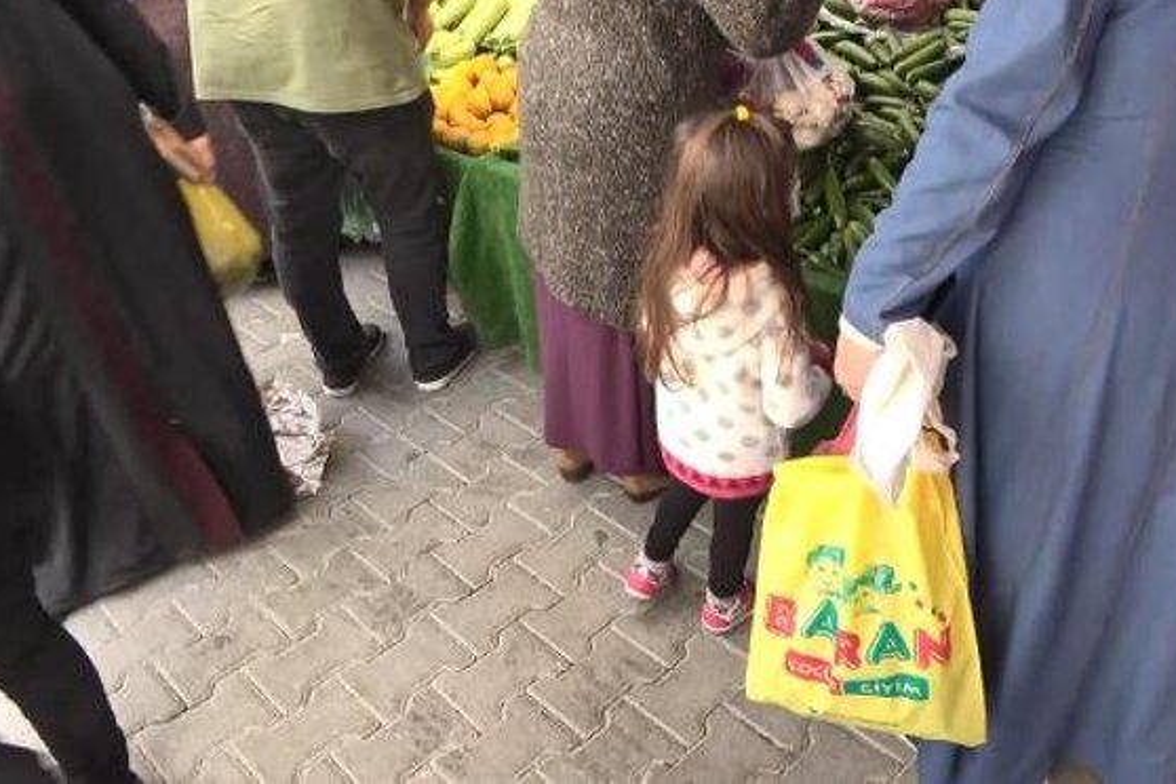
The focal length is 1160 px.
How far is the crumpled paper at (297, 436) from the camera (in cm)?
331.2
